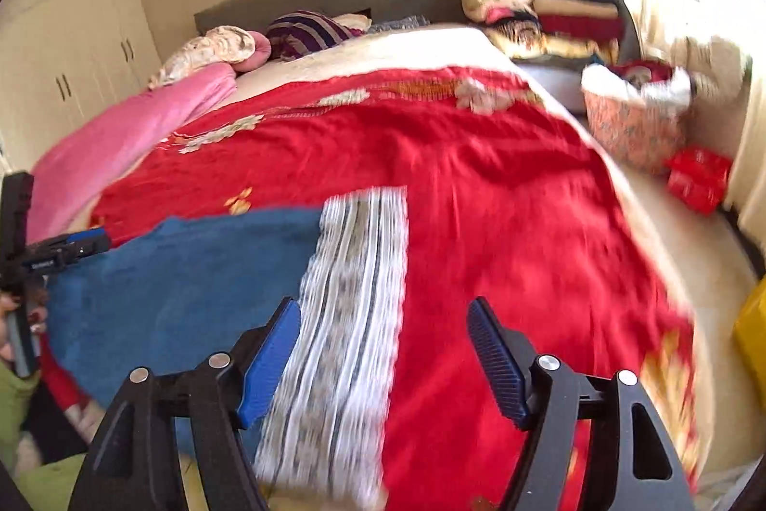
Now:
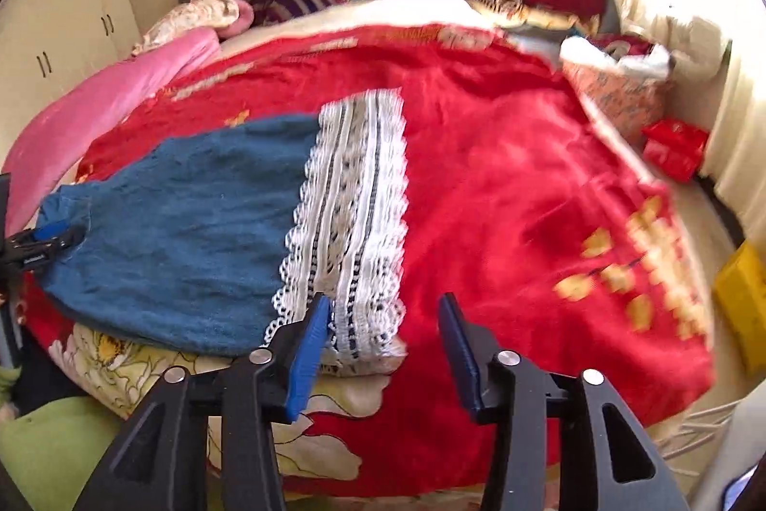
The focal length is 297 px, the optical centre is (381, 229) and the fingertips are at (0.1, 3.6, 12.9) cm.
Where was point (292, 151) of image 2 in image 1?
[291, 254]
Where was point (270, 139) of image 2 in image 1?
[270, 236]
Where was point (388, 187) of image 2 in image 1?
[381, 324]
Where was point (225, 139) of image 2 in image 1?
[225, 235]
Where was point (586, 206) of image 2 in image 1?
[600, 353]
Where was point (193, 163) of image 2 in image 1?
[192, 261]
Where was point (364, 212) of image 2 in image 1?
[354, 354]
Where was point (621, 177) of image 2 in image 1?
[645, 306]
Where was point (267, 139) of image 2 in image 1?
[267, 236]
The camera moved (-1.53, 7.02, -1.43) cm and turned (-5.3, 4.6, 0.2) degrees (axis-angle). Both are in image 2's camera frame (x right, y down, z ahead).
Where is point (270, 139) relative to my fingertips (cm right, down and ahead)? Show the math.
Match in image 1: (270, 236)
Lens distortion: too large to triangulate
Depth by eye ≈ 22.9 cm
Right of the camera ≈ -9.4 cm
Down from the camera ≈ -7.5 cm
Offset = (right, down, depth) - fingertips = (-9.4, -7.5, 22.9) - (0.1, 3.6, 12.9) = (-9.5, -11.1, 10.0) cm
Between the fingers? no
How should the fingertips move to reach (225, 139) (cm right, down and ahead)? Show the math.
Match in image 1: (225, 235)
Lens distortion: too large to triangulate
Depth by eye ≈ 23.7 cm
Right of the camera ≈ -14.4 cm
Down from the camera ≈ -8.2 cm
Offset = (right, down, depth) - fingertips = (-14.4, -8.2, 23.7) - (0.1, 3.6, 12.9) = (-14.5, -11.8, 10.8) cm
Between the fingers? no
